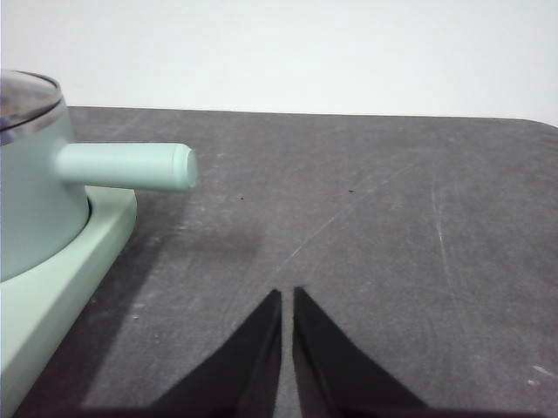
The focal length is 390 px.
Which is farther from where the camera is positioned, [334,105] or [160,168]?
[334,105]

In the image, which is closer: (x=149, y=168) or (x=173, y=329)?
(x=149, y=168)

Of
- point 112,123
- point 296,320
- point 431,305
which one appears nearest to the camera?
point 296,320

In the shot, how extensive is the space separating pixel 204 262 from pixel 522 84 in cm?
63.2

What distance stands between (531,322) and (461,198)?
0.610ft

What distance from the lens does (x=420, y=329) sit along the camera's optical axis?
284mm

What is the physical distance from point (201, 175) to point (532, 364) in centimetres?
37.9

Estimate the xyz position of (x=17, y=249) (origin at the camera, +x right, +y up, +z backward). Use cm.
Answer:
(-16.1, -2.5, -23.6)

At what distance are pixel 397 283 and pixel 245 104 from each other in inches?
19.09

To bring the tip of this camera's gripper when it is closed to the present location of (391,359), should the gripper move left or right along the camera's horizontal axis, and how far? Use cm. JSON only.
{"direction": "right", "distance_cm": 6.9}

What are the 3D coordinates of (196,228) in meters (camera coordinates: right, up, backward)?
(-0.088, -0.021, -0.388)

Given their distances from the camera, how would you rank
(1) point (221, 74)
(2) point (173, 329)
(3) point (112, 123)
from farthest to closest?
(1) point (221, 74)
(3) point (112, 123)
(2) point (173, 329)

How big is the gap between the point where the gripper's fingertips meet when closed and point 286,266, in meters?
0.22

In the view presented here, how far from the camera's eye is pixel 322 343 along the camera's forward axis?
0.284 ft

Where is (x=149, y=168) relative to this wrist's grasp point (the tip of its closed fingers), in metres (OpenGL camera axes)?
(-0.085, 0.054, -0.119)

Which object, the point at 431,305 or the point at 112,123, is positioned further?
the point at 112,123

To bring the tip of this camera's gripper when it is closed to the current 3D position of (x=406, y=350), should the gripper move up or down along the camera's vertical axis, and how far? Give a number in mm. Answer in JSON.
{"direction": "down", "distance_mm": 67}

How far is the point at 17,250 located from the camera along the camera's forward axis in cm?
23.6

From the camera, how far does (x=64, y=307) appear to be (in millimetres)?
233

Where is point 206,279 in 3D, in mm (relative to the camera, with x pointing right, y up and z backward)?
(-66, -59, -325)

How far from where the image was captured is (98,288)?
0.31m

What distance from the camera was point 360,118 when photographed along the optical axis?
27.30 inches

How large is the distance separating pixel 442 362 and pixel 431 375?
0.046 feet

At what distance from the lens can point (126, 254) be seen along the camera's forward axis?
0.35m

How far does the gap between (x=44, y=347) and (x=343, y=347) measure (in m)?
0.20

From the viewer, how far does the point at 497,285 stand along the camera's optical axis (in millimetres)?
325

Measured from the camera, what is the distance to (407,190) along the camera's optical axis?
1.533ft
